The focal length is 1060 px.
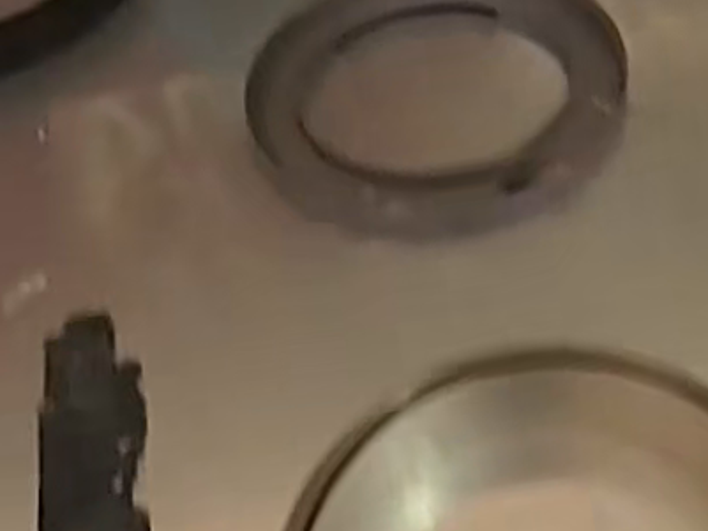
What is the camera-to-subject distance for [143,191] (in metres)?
0.51

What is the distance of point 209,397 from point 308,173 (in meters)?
0.12

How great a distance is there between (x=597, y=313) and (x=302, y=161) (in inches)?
6.14

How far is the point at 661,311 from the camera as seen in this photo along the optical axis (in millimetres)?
430

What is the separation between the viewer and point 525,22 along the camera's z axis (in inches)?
21.34

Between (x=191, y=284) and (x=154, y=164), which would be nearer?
(x=191, y=284)

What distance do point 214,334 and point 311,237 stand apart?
0.06 m

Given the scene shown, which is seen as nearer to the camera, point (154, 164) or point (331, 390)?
point (331, 390)

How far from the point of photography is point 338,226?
47.9 cm

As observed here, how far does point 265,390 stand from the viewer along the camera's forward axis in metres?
0.44

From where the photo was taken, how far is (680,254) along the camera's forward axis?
44.0 centimetres

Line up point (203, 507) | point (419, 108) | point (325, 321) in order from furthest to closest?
1. point (419, 108)
2. point (325, 321)
3. point (203, 507)

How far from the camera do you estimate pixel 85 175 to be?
20.55 inches

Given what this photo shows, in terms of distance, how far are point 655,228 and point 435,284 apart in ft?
0.32

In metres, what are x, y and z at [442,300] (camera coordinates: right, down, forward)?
(0.038, 0.015, 0.455)

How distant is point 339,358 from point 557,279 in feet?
0.32

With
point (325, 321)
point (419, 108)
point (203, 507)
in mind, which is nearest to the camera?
point (203, 507)

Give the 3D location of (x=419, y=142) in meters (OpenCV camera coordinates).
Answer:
(0.031, -0.058, 0.499)

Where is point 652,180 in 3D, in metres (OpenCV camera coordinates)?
(0.133, -0.038, 0.464)

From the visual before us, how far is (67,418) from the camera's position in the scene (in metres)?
0.43

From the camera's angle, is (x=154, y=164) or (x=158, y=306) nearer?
(x=158, y=306)

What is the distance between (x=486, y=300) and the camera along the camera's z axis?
1.482 feet

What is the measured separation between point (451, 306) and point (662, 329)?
8.8 centimetres
